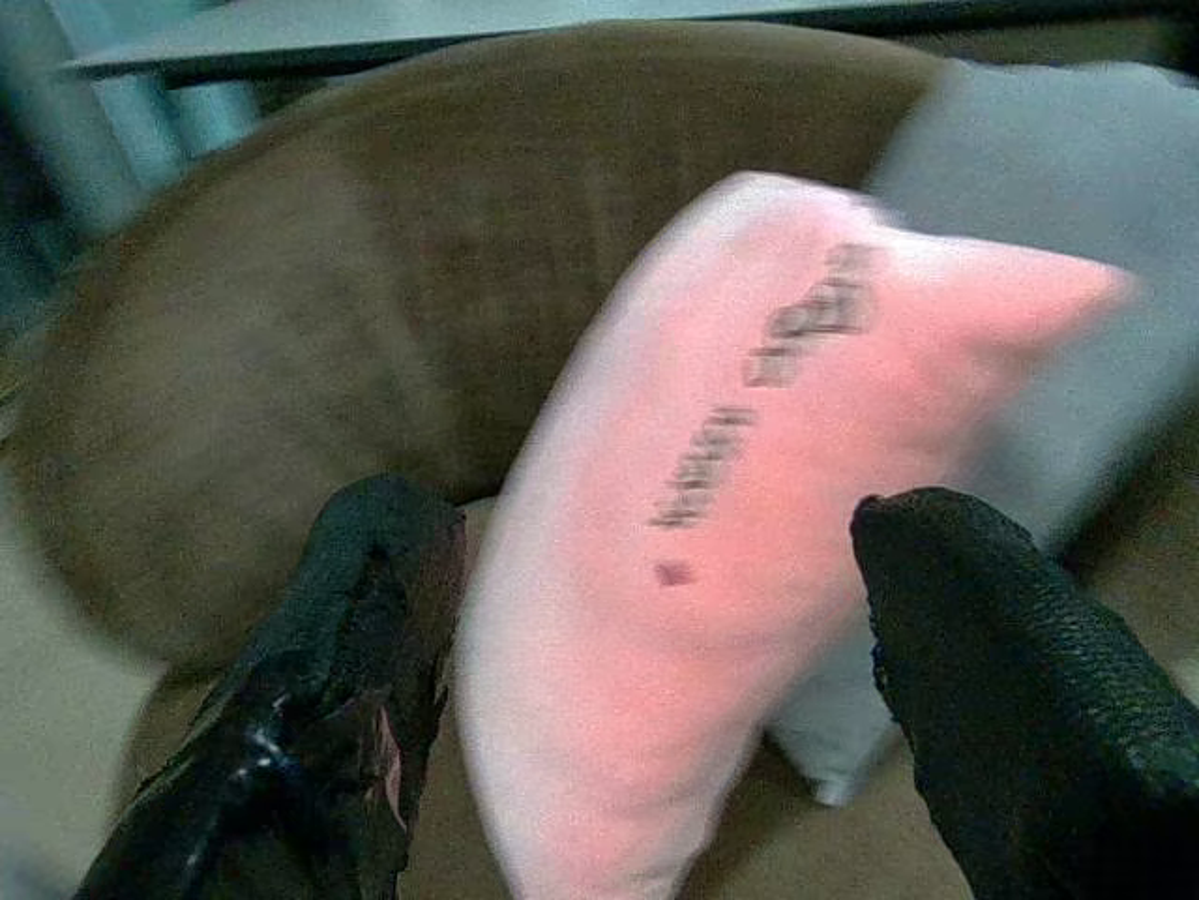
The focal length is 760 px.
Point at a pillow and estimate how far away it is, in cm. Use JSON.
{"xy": [797, 357], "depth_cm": 32.0}
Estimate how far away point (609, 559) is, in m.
0.356
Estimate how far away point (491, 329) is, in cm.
64.6
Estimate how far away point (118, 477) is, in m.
0.504
